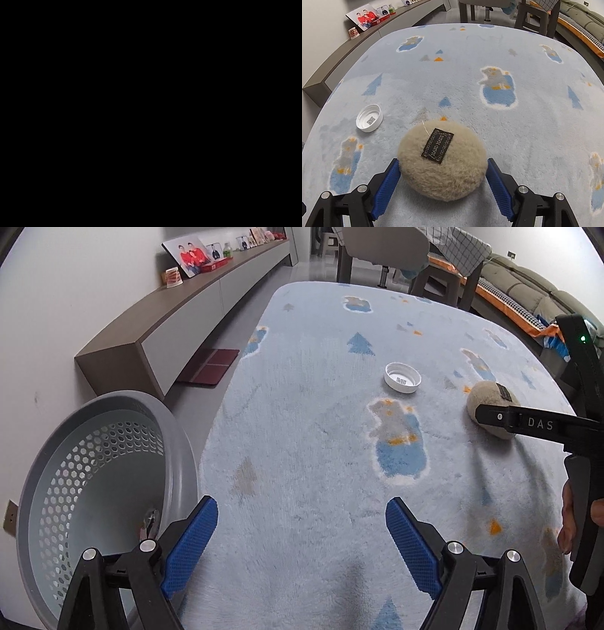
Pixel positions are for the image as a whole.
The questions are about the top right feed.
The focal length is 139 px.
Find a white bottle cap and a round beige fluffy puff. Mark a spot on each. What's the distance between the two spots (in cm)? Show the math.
White bottle cap: pixel (369, 118), depth ≈ 17.2 cm
Round beige fluffy puff: pixel (440, 177), depth ≈ 9.1 cm
Difference across the image ≈ 11.0 cm
Depth difference = 17.2 - 9.1 = 8.1 cm
Distance = sqrt(difference across the image^2 + depth difference^2) = sqrt(11.0^2 + 8.1^2) = 13.7 cm
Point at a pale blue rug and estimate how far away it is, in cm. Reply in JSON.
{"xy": [487, 132], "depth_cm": 14.3}
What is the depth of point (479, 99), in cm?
16.7
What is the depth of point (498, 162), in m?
0.126
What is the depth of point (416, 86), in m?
0.193
